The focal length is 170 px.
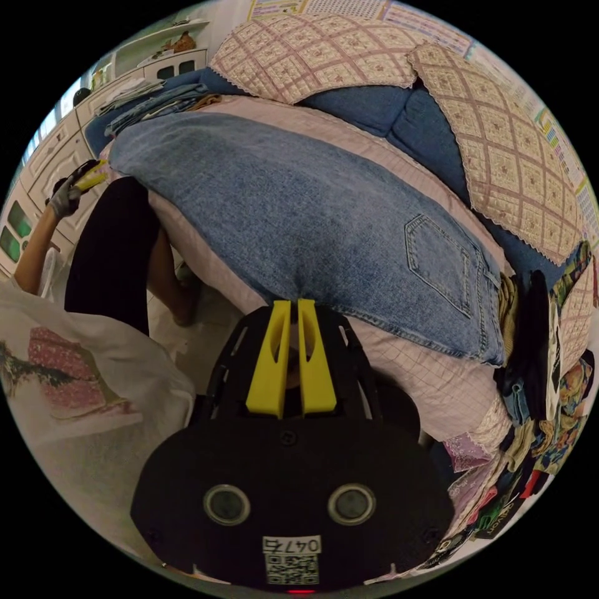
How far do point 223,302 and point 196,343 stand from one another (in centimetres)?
22.8

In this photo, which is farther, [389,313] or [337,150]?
[337,150]

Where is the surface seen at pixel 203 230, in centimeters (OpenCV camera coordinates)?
(-14.5, -10.9, 22.8)

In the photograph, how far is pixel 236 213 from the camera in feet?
0.749

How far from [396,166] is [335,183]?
0.301m

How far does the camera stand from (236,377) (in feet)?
0.222

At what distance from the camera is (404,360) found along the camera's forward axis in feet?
0.756

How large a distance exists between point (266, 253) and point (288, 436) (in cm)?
20.8

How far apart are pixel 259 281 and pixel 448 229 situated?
0.396m

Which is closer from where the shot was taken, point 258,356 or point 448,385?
point 258,356

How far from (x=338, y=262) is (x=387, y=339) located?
0.128m

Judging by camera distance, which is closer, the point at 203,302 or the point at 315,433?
the point at 315,433

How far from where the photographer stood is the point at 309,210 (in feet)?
0.779

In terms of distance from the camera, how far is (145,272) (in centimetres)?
32.5

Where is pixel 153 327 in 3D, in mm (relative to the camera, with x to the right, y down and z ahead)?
(-741, 123, 699)

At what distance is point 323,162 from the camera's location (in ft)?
0.906

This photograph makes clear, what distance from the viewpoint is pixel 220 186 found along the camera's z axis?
233mm

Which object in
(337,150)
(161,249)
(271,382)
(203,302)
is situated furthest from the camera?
(203,302)

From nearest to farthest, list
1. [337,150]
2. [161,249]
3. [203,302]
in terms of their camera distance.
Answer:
[337,150]
[161,249]
[203,302]

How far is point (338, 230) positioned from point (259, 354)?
21.3 centimetres

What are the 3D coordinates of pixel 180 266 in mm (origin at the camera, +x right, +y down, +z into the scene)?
(-601, -182, 751)

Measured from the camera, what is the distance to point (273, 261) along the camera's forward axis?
0.218m

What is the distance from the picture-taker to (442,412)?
0.252 metres
